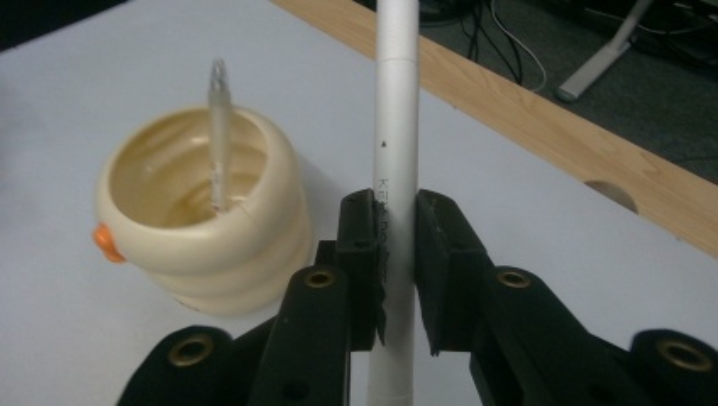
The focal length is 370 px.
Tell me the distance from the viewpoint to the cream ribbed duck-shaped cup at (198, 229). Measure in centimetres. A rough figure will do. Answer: 16 centimetres
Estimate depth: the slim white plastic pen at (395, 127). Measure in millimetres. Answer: 92 millimetres
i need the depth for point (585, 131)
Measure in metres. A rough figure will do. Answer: 0.36 metres
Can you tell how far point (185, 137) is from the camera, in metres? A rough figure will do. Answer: 0.22 metres
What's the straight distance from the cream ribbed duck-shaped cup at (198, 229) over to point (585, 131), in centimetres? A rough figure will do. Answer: 36 centimetres
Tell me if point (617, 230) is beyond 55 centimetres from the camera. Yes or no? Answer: No
